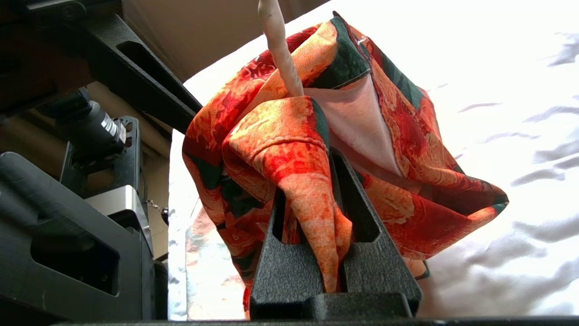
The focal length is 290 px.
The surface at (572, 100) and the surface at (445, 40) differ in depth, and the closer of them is the surface at (572, 100).
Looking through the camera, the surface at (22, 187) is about 278 millimeters away.
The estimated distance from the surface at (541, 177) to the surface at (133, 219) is 578 millimeters.
